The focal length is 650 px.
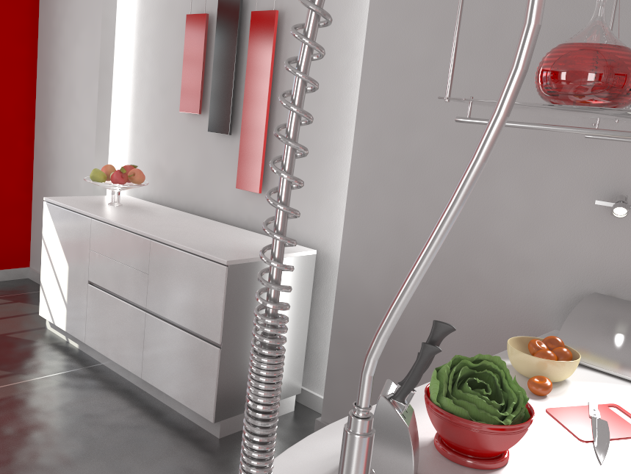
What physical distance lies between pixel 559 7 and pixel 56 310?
3297mm

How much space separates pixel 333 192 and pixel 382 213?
0.51 metres

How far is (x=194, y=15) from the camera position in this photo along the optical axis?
12.9 feet

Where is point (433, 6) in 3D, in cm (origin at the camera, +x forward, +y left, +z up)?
(268, -48, 95)

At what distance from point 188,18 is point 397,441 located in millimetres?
3381

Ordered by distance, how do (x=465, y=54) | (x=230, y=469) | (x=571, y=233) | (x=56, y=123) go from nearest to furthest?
(x=571, y=233) < (x=465, y=54) < (x=230, y=469) < (x=56, y=123)

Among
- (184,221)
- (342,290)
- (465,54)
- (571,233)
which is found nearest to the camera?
(571,233)

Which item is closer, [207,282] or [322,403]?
[207,282]

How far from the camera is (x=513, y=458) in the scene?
1.43 meters

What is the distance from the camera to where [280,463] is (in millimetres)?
1293

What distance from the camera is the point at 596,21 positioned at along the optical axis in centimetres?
136

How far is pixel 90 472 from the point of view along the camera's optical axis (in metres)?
2.72

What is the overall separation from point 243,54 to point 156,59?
88 cm

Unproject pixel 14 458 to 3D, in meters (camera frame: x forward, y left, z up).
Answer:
(2.75, 1.28, -0.94)

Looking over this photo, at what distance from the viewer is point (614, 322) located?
2.09m

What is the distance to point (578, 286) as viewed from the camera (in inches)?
93.3

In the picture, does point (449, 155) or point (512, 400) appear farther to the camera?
point (449, 155)

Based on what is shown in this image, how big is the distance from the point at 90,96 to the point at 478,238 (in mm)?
3108

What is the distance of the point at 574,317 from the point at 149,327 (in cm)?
211

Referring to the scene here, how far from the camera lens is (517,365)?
190 cm

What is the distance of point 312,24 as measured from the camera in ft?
1.84

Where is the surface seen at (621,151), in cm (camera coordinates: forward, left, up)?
(224, -104, 29)
